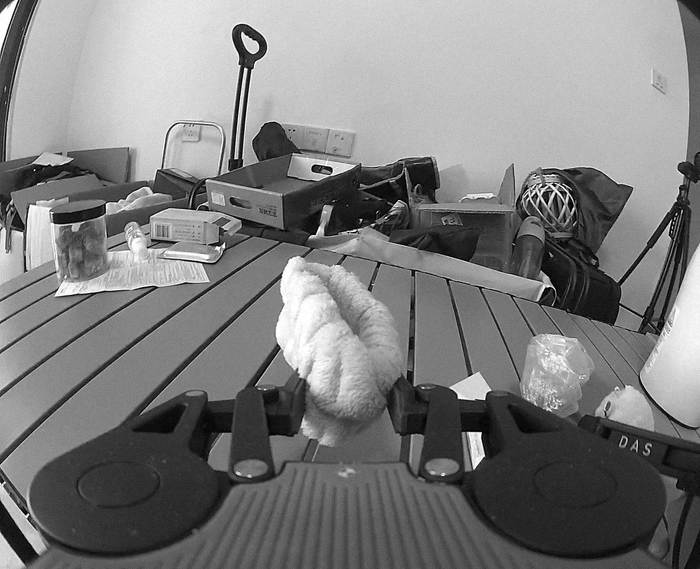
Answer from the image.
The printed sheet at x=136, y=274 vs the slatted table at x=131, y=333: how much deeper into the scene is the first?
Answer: Approx. 103mm.
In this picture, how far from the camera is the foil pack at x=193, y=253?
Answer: Approx. 432mm.
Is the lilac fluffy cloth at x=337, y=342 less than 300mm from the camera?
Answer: Yep.
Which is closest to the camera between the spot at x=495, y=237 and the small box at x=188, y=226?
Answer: The small box at x=188, y=226.
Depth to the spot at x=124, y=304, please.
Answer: Approx. 295mm.
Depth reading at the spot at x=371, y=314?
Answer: Approx. 150mm.
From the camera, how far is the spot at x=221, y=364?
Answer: Approx. 247mm.
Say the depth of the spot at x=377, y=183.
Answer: Approx. 918mm.
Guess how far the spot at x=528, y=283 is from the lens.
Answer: Approx. 549mm.
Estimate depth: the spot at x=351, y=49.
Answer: Approx. 868mm.
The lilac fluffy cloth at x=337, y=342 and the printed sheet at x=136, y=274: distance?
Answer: Approx. 358mm.
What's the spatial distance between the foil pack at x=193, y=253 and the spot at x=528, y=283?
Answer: Approx. 576mm.
